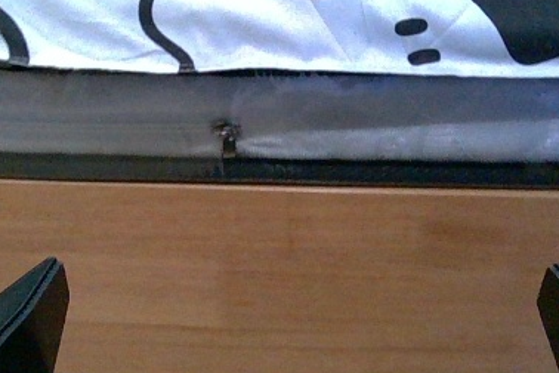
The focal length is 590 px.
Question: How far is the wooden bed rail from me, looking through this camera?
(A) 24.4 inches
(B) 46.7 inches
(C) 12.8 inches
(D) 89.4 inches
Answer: C

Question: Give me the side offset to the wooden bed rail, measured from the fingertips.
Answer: 0.3 inches to the left.

